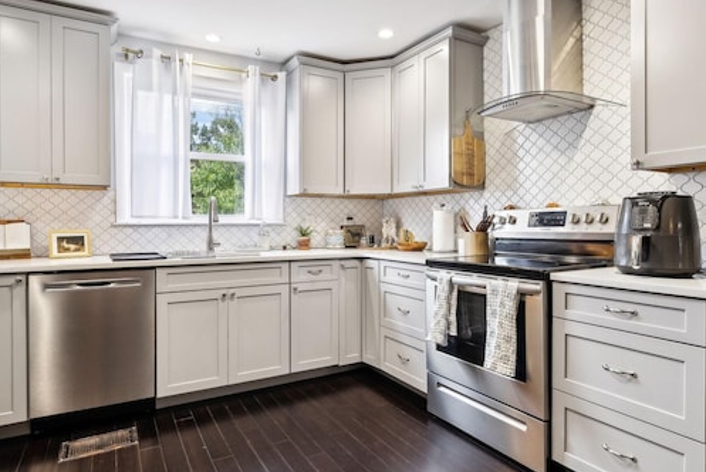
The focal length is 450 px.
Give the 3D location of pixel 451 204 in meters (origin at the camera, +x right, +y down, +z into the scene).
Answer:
(0.78, -0.26, 3.63)

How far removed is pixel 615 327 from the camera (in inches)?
71.8

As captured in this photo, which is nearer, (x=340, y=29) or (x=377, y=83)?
(x=340, y=29)

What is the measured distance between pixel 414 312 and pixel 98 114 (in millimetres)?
2430

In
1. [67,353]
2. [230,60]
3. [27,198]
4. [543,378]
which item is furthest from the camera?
[230,60]

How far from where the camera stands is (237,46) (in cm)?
347

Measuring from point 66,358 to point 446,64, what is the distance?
10.1 feet

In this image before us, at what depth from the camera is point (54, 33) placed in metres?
2.71

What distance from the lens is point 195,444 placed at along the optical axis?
2.34 meters

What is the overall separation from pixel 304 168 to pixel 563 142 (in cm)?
192

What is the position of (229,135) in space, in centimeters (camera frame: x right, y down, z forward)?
(-104, -84, 373)

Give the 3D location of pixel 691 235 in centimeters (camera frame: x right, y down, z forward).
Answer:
(134, 0, 183)

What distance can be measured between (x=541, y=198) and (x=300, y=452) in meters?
2.11

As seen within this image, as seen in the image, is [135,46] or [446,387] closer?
[446,387]

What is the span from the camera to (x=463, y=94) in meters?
3.28

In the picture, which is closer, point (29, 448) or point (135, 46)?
point (29, 448)

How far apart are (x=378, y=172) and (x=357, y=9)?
1.30m

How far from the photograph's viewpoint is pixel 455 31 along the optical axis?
10.4 feet

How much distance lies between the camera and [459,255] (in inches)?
117

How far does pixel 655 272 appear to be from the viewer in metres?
1.85

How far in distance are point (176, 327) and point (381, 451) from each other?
142 centimetres

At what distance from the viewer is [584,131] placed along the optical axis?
269cm

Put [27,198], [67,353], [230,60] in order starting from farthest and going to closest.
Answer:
[230,60] > [27,198] > [67,353]
